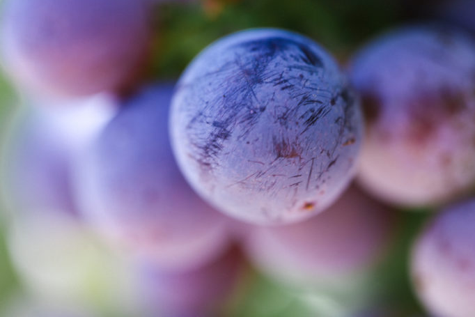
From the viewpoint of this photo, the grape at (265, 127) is 66mm away.
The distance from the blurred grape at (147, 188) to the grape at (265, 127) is 22mm.
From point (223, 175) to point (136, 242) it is 23mm.
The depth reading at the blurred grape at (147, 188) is 84mm.
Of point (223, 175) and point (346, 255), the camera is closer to point (223, 175).
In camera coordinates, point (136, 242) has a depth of 87mm.
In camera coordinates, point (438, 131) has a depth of 81mm.
